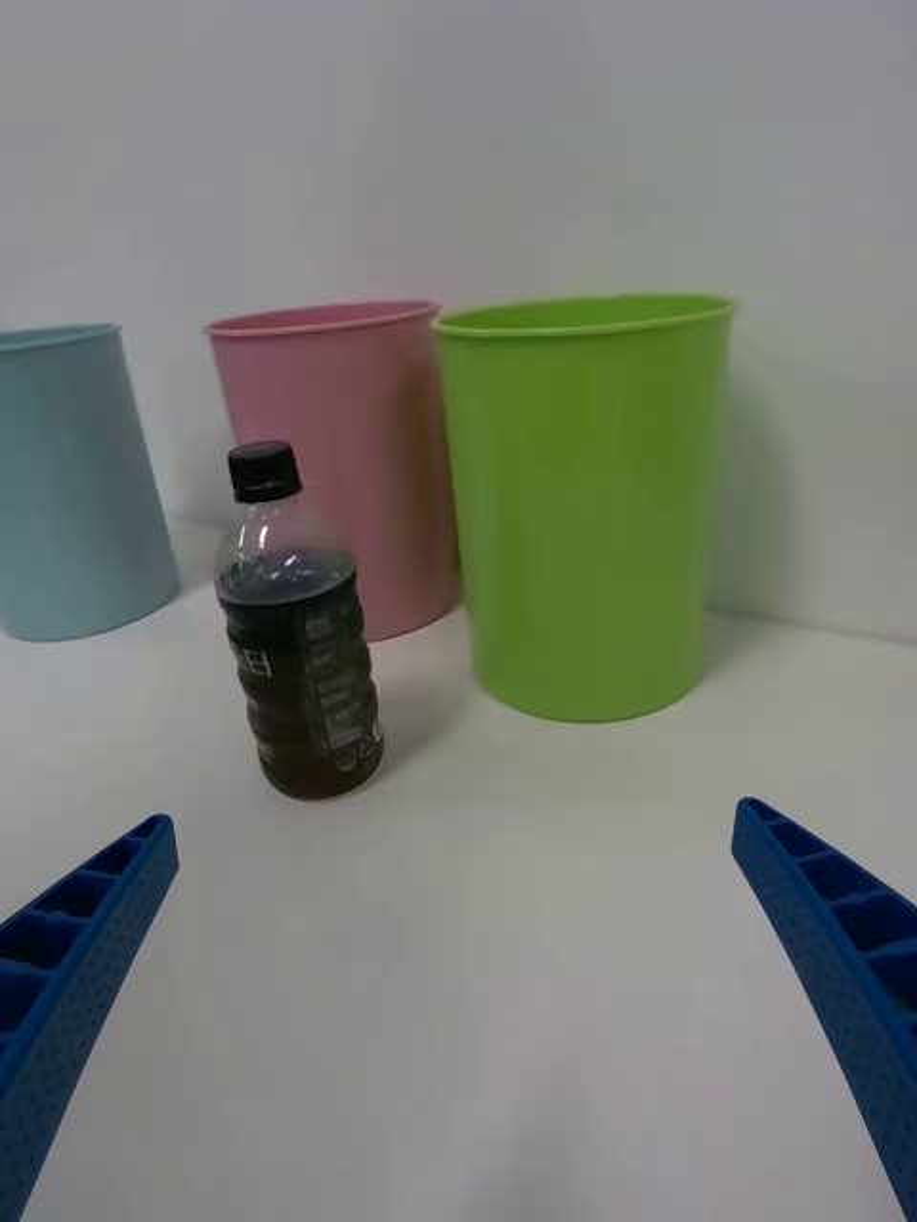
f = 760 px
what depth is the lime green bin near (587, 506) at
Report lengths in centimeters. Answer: 37.9 cm
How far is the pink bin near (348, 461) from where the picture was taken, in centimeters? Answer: 49.2 cm
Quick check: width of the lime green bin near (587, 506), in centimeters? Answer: 14.3 cm
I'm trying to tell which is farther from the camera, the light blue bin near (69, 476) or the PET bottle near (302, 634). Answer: the light blue bin
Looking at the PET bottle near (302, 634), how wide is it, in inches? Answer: 2.6 in
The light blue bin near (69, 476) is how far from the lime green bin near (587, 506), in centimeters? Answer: 39.3 cm
